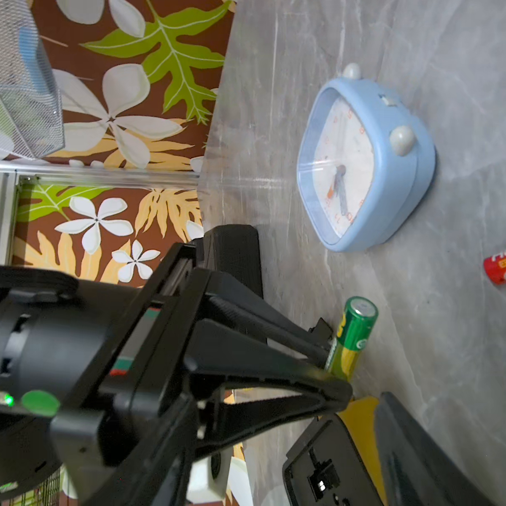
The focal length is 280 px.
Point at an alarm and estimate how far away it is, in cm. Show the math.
Pixel: (357, 178)
Endpoints: (310, 219), (403, 105)
Span in pixels = sqrt((403 - 310)^2 + (219 - 105)^2) = 147 px
True span: about 9.3 cm
Depth = focal length * true span / span in pixels = 280 * 9.3 / 147 = 17.7 cm
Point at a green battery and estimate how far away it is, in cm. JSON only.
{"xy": [360, 315], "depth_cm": 11.6}
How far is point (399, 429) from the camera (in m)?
0.08
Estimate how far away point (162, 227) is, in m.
0.71
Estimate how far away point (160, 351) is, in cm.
9.9
